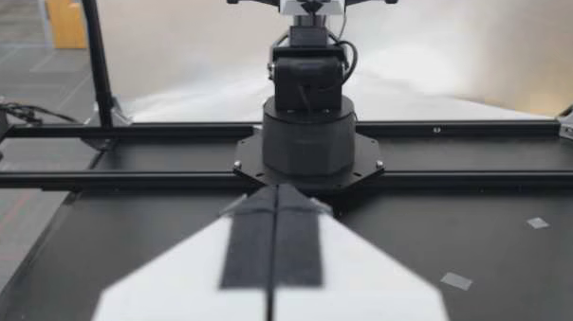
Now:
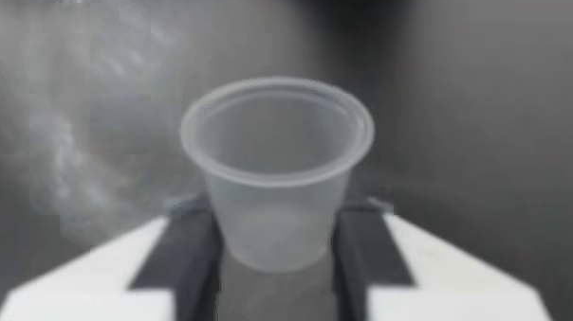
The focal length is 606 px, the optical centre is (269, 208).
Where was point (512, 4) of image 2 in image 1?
[404, 245]
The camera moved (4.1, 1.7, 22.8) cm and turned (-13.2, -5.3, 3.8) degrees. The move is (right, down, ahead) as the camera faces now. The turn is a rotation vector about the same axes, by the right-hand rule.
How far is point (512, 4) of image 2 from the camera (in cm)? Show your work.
Same point in image 1: (404, 245)
Lens distortion: small
Without the rotation = (404, 245) rotated by (13.2, 5.3, -3.8) degrees = (464, 92)
Disparity in y = 92 - 4 = 88 px
Pixels from centre = 92 - 208 = -116 px
Depth = (focal length * move down - pixels from centre * move ahead) / disparity = (606 * 1.7 - (-116) * 22.8) / 88 = (1030.2 - (-2644.8)) / 88 = 3675 / 88 = 41.8 cm
